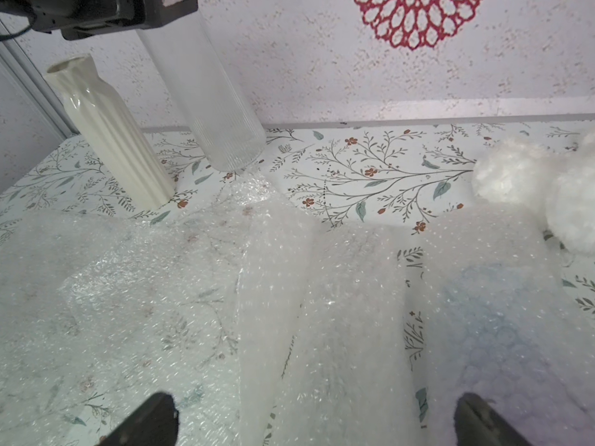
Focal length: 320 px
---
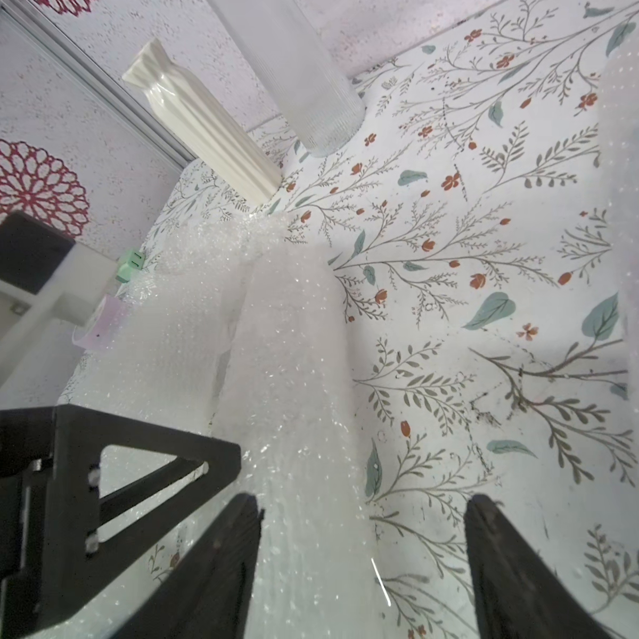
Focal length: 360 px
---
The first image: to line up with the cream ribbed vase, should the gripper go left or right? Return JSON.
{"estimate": "left"}
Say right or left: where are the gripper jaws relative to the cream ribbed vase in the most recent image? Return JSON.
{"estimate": "right"}
